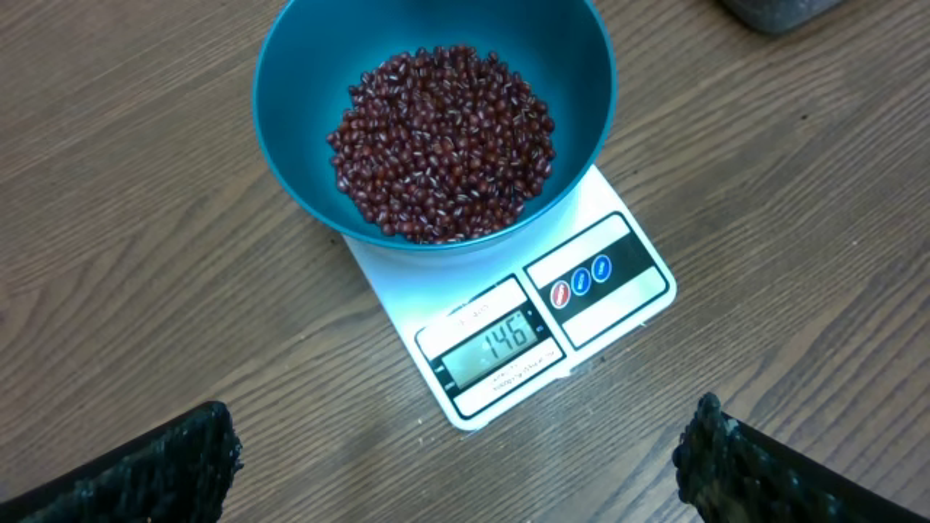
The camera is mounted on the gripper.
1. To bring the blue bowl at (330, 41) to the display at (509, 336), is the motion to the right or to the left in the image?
Right
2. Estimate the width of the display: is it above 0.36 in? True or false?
True
